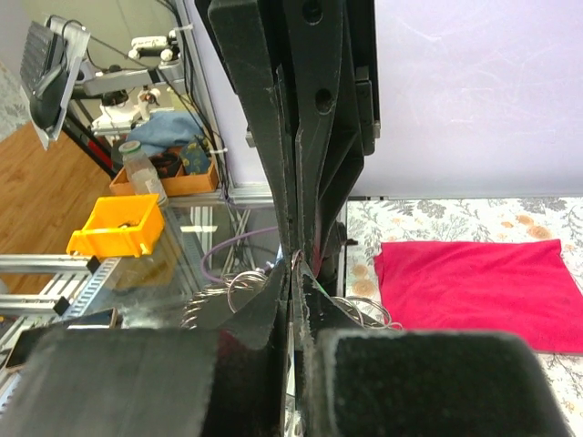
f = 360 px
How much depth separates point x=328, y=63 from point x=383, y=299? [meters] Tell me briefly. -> In this image, point x=383, y=299 is behind point x=328, y=63 by roughly 0.435 m.
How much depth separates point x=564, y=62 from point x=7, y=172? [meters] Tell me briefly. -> In this image, point x=7, y=172 is behind point x=564, y=62 by roughly 1.129 m.
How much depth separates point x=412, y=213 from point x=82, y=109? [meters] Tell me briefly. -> In this image, point x=82, y=109 is behind point x=412, y=213 by roughly 0.760 m.
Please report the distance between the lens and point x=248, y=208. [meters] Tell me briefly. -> Looking through the camera, point x=248, y=208 is about 0.837 m away.
